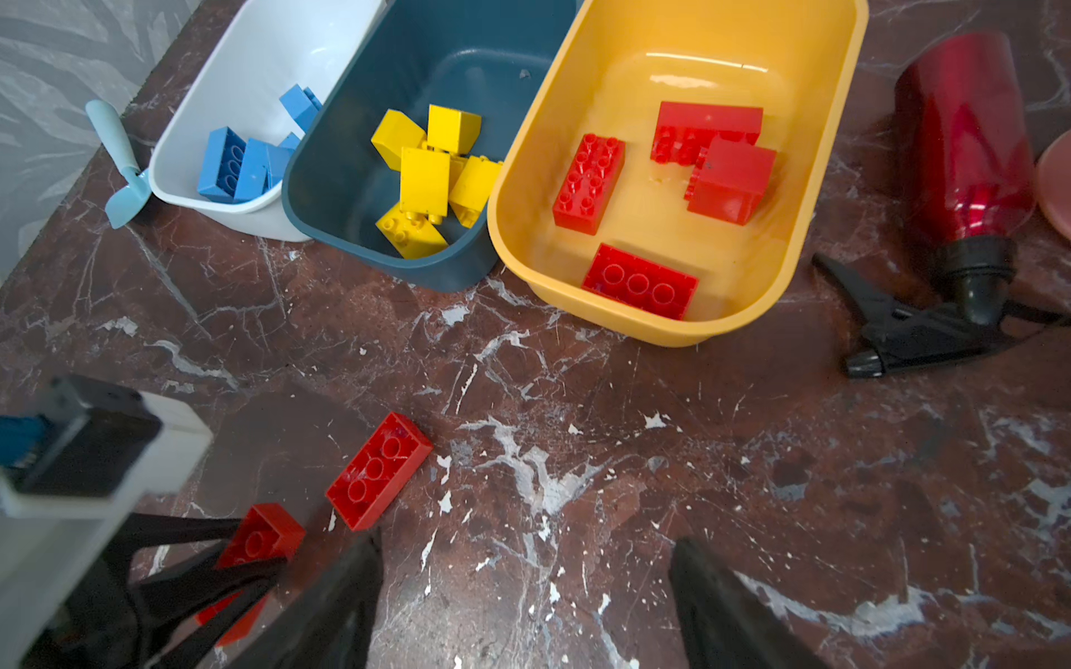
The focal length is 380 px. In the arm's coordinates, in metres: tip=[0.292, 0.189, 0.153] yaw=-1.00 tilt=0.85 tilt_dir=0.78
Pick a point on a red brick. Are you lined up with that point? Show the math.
Red brick: at (264, 533)
Going straight down, the gripper lands at: (573, 514)
Error right in the picture ≈ -0.183 m
Error up in the picture ≈ -0.007 m
Picture right, in the arm's axes = (cos(yaw), sin(yaw)) = (cos(-1.00), sin(-1.00)) = (0.540, -0.841)
Picture up, in the arm's axes = (-sin(yaw), cos(yaw)) = (0.841, 0.540)
Move = error right × picture right + error up × picture up = -0.183 × (0.540, -0.841) + (-0.007) × (0.841, 0.540) = (-0.105, 0.150) m
New position = tip + move = (0.292, 0.189) + (-0.105, 0.150) = (0.187, 0.339) m
Distance to move = √((-0.105)² + 0.150²) = 0.183 m
Lined up (within 0.02 m)? 0.183 ≥ 0.02, so no
